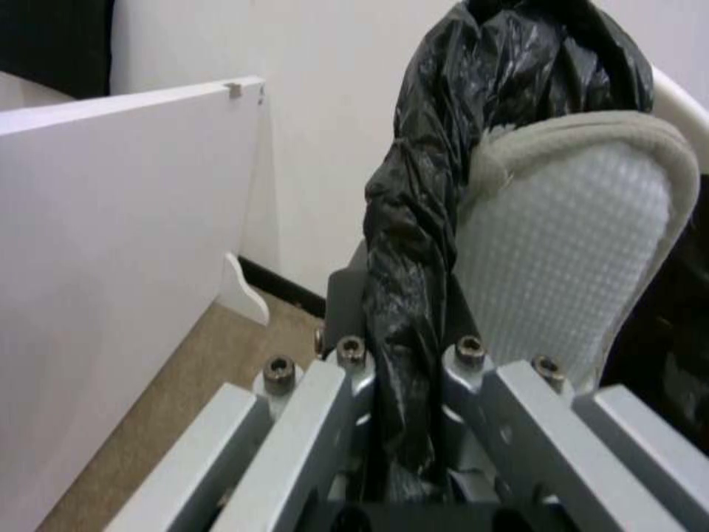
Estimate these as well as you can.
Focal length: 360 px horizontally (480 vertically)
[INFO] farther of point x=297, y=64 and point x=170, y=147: point x=297, y=64
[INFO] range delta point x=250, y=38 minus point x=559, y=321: 70.3 centimeters
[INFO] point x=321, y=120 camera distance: 86.9 centimeters
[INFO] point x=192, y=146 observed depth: 59.1 centimeters
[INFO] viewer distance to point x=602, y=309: 13.0 centimeters
